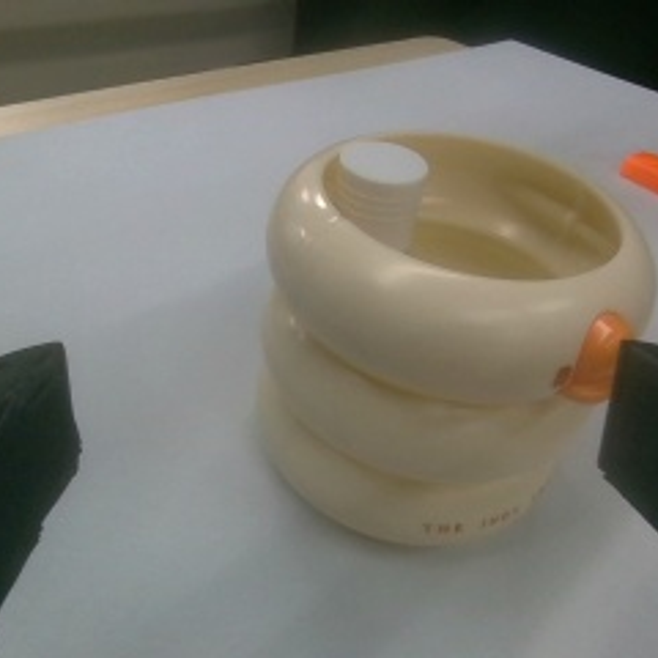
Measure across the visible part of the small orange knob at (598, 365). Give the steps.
Actual span: about 2.0 cm
Opposite edges: (581, 400), (621, 319)
Apparent span = sqrt((621 - 581)^2 + (400 - 319)^2) = 90 px
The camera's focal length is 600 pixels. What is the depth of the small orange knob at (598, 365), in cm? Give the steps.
Depth = focal length * actual span / apparent span = 600 * 2.0 / 90 = 13.3 cm
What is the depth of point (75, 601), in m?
0.169
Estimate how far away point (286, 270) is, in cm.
15.2
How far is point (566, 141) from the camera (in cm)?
44.1
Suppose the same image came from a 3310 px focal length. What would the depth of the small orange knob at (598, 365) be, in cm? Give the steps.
Depth = focal length * actual span / apparent span = 3310 * 2.0 / 90 = 73.6 cm
